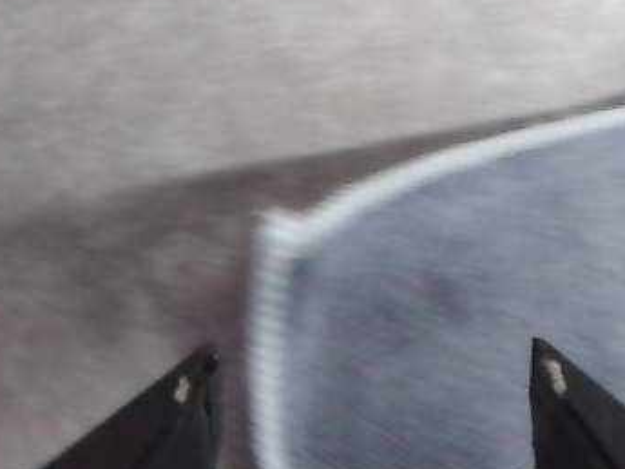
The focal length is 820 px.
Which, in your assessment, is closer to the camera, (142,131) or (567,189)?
(142,131)

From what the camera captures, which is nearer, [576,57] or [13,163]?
[13,163]

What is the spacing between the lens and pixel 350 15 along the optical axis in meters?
0.21

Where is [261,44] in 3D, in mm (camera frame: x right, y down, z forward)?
(-12, -44, 190)

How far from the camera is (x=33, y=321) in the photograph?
152mm

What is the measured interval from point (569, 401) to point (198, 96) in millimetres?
107

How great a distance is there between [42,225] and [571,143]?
0.16 m

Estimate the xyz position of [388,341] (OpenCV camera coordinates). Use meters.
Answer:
(0.018, 0.025, 0.196)

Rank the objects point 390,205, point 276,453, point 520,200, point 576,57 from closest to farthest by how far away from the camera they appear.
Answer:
point 276,453, point 390,205, point 520,200, point 576,57

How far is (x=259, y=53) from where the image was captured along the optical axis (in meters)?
0.19

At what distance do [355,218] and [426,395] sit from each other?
46 mm

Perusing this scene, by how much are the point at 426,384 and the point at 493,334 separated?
0.090 ft

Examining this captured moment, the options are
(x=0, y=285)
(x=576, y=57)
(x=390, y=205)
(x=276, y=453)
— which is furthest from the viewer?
(x=576, y=57)

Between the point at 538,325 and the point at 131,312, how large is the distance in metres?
0.12

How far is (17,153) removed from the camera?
0.16 meters

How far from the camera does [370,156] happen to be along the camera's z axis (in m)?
0.20

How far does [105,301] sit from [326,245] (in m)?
0.05

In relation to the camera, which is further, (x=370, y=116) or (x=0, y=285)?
(x=370, y=116)

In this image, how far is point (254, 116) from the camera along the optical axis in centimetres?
18.6

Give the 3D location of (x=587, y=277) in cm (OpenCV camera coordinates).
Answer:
(8.2, 1.3, 24.2)

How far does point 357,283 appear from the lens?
0.637ft

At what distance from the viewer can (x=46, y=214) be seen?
0.514 ft

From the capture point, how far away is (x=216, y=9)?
18.5 cm
